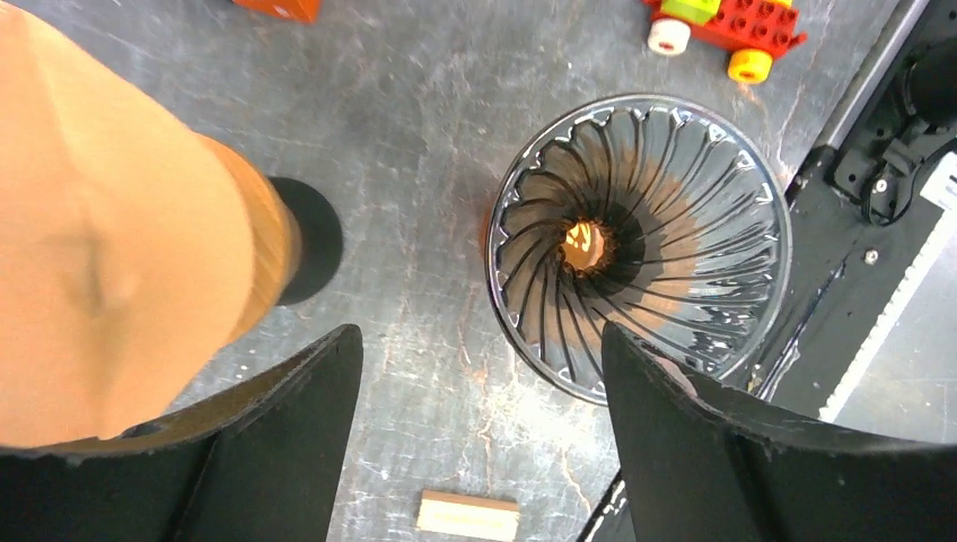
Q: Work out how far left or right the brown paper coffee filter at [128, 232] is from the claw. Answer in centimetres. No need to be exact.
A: Left: 13 centimetres
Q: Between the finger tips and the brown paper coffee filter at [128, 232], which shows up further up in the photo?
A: The brown paper coffee filter at [128, 232]
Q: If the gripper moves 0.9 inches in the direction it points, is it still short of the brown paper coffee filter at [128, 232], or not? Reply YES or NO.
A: YES
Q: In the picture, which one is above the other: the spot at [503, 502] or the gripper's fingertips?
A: The gripper's fingertips
